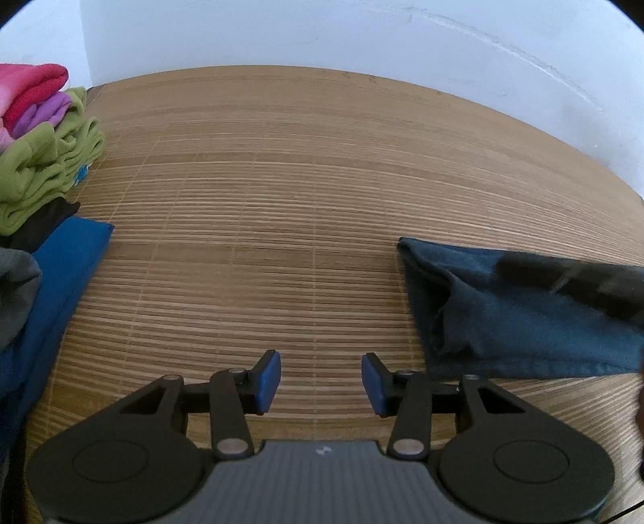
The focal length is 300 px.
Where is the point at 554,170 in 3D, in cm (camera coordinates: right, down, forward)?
(42.0, -21.0, 40.4)

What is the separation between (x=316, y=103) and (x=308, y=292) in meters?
0.290

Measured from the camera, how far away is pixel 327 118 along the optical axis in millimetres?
333

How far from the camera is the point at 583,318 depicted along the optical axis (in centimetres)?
22.3

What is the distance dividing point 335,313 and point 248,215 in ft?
0.349

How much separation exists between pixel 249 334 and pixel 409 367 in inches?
4.05

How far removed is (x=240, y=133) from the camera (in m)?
0.293

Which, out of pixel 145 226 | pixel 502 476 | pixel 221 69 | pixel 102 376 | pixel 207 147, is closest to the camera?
pixel 502 476

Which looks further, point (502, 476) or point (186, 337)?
point (186, 337)

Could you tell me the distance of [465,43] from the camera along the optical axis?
40.1 cm

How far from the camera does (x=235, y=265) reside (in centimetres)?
20.5

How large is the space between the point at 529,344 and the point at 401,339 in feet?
0.374

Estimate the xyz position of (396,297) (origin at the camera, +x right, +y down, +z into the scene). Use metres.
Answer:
(0.050, 0.009, 0.210)

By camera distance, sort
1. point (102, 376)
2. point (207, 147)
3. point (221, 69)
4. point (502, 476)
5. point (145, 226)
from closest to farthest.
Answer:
point (502, 476)
point (102, 376)
point (145, 226)
point (207, 147)
point (221, 69)

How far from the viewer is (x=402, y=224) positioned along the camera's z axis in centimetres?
24.9

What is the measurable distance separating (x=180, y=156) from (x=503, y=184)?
1.250 ft

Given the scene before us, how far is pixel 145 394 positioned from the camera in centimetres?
7.6

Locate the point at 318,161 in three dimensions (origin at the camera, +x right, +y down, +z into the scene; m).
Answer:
(-0.007, -0.122, 0.281)

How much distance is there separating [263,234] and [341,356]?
107 mm

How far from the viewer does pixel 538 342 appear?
200 mm

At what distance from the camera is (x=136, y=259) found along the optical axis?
0.638 ft

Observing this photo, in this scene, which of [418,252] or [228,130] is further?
[228,130]

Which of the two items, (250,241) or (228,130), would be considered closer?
(250,241)
